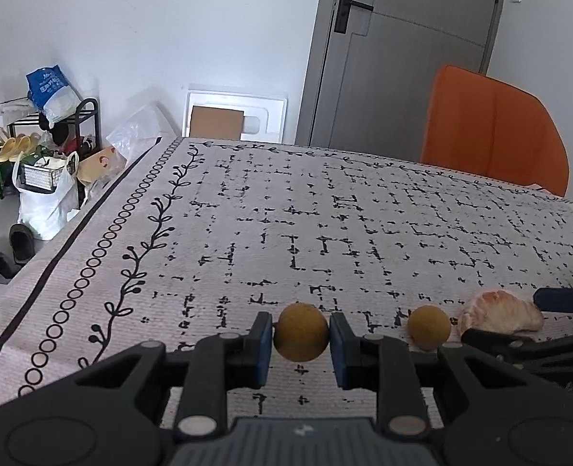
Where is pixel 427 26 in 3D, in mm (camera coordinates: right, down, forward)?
(632, -947, 1343)

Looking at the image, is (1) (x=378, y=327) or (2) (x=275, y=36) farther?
(2) (x=275, y=36)

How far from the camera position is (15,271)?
3.773 ft

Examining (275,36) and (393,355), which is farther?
(275,36)

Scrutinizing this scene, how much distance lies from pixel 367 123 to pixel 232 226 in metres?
1.471

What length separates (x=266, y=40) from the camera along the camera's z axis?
1406 mm

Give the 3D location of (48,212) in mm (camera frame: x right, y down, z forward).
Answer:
(-996, -87, 1258)

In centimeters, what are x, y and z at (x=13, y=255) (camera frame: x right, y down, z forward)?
(-119.0, 9.5, 122.3)

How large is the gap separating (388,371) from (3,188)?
215.2cm

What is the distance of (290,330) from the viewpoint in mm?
134

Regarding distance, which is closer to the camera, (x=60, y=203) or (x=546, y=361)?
(x=546, y=361)

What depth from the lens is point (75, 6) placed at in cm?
122.3

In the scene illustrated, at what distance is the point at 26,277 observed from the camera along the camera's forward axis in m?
0.197

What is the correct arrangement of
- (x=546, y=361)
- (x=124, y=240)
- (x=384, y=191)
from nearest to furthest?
1. (x=546, y=361)
2. (x=124, y=240)
3. (x=384, y=191)

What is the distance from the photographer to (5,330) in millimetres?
155

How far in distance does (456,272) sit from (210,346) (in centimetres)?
22.9

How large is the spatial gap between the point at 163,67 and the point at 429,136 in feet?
4.276

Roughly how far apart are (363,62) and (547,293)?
1480mm

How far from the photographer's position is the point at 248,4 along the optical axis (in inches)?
51.66

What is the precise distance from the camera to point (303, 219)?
29.9cm

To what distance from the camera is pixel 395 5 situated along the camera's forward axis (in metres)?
1.297

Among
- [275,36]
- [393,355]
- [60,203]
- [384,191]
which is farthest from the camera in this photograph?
[275,36]

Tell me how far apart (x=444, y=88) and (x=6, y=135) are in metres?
1.888
